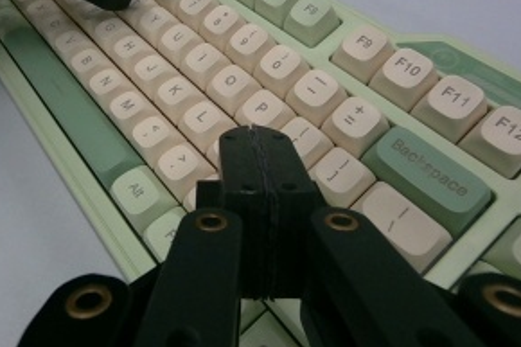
I'm about to grab the green Backspace key. How wide is it?
Answer:
The breadth of the green Backspace key is about 17 millimetres.
please estimate depth for the green Backspace key
Answer:
In camera coordinates, the green Backspace key has a depth of 121 millimetres.
